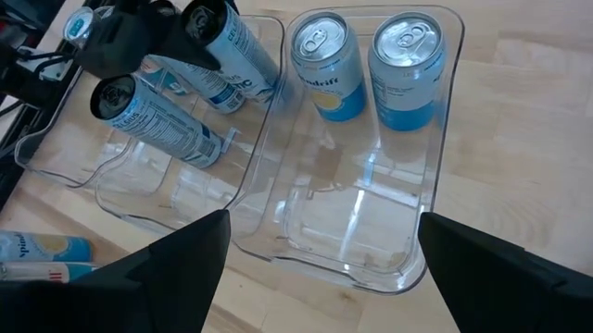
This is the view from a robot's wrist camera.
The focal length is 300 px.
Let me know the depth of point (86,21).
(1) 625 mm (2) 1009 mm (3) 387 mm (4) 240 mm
3
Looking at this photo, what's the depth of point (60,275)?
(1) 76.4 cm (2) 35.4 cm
2
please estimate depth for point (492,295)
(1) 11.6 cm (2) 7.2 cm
2
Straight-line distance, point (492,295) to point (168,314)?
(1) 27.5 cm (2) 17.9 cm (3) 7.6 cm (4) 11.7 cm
3
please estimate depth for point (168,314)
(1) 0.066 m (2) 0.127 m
1
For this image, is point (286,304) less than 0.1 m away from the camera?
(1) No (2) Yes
1
